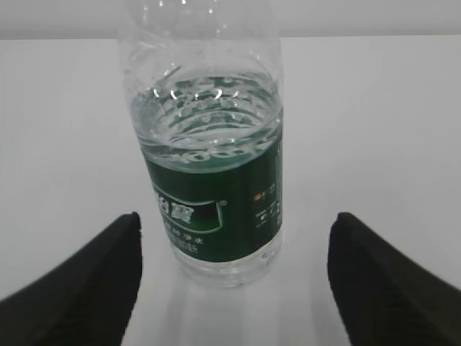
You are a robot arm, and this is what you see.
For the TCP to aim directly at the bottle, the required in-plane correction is 0.029 m to the left and 0.001 m up.
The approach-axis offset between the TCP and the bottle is 0.300 m.
